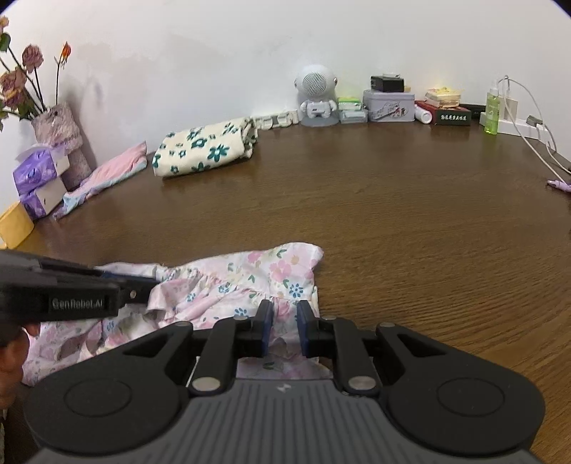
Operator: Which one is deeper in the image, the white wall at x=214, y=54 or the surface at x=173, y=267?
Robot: the white wall at x=214, y=54
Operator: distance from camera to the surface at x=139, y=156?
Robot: about 0.52 metres
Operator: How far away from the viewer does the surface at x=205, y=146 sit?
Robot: about 0.39 metres
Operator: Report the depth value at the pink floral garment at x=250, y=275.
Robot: about 0.18 metres
